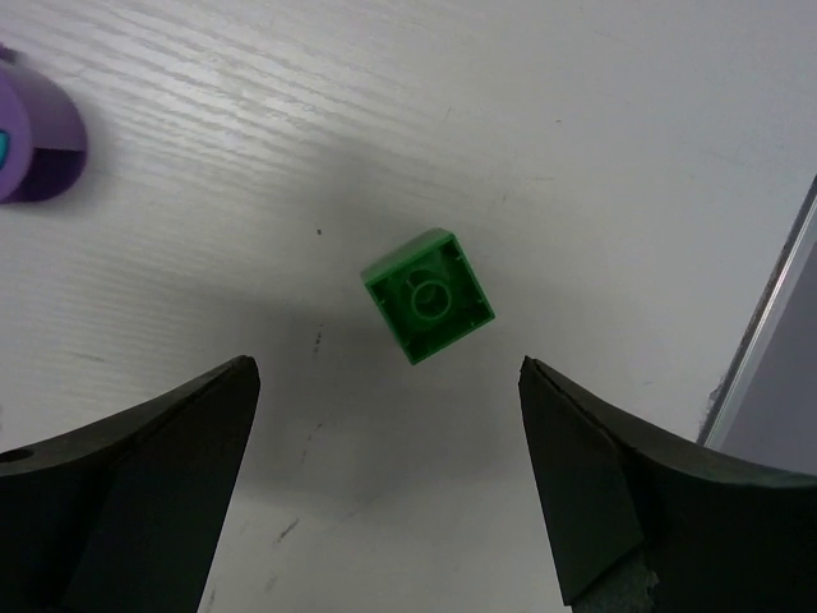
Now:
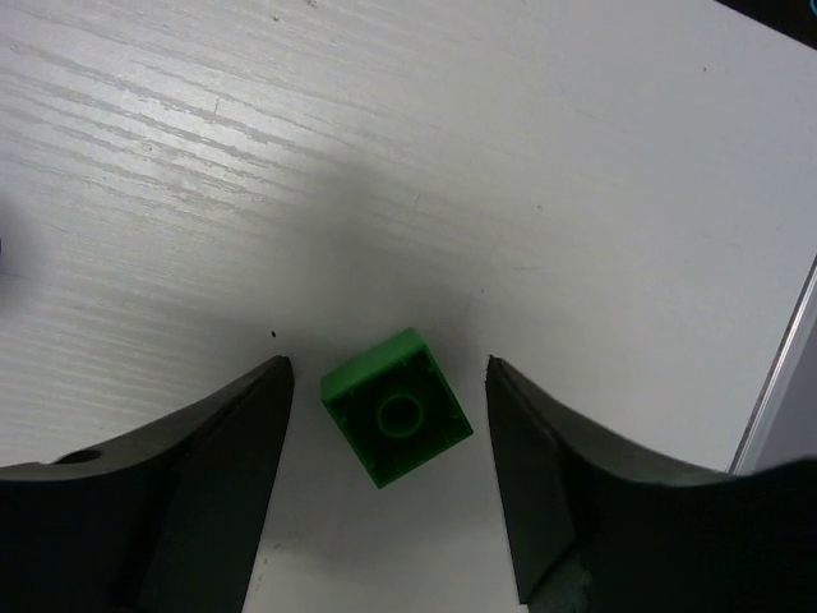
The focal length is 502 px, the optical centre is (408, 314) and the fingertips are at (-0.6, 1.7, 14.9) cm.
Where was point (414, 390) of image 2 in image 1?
[444, 277]
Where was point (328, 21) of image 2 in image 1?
out of view
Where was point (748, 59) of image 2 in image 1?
out of view
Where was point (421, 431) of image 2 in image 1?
[450, 314]
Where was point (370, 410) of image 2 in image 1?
[405, 295]
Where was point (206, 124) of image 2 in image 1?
[263, 38]
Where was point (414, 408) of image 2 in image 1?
[443, 293]
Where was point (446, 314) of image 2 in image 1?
[467, 223]
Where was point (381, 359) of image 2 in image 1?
[415, 248]
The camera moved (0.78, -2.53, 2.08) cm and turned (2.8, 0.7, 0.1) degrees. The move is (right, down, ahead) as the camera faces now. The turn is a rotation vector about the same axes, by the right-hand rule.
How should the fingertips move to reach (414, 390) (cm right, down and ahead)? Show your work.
In image 1: (444, 277)
Lens distortion: small
With the camera's turn undone = (444, 277) rotated by (-2.8, -0.7, -0.1) degrees = (438, 302)
Shift in y = 302 − 390 = -88 px
Pixels from centre = 302 − 314 = -12 px
Depth = (focal length × move down − pixels from centre × move ahead) / shift = (502 × (-2.53) − (-12) × 2.08) / (-88) = (-1270.06 − (-24.96)) / (-88) = -1245.1 / (-88) = 14.1 cm
Right of the camera = (x − centre x) × depth / focal length = (414 − 408) × 14.1 / 502 = 0.2 cm
Down from the camera = (y − centre y) × depth / focal length = (390 − 314) × 14.1 / 502 = 2.1 cm
Offset = (right, down, depth) − fingertips = (0.2, 2.1, 14.1) − (-0.6, 1.7, 14.9) = (0.8, 0.4, -0.8) cm
Between the fingers? yes
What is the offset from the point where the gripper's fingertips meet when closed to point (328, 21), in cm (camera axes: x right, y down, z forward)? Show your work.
In image 1: out of view, so can't triangulate
Depth ≈ 13.2 cm
Right of the camera = (x − centre x) × depth / focal length = (328 − 408) × 13.2 / 502 = -2.1 cm
Down from the camera = (y − centre y) × depth / focal length = (21 − 314) × 13.2 / 502 = -7.7 cm
Offset = (right, down, depth) − fingertips = (-2.1, -7.7, 13.2) − (-0.6, 1.7, 14.9) = (-1.5, -9.4, -1.7) cm
Between the fingers? no
